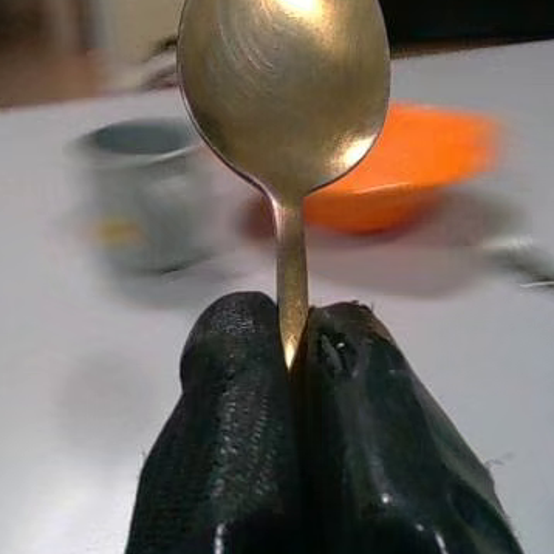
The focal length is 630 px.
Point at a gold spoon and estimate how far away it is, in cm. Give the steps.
Position in the image: (282, 71)
Edge pixels: (220, 157), (388, 93)
Span in pixels = √((388 - 220)² + (157 - 93)²) = 180 px
Real span ≈ 3.5 cm
Depth = focal length × real span / span in pixels = 630 × 3.5 / 180 = 12.2 cm
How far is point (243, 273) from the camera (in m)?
0.402
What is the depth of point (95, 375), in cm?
32.7
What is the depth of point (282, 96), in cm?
12.0
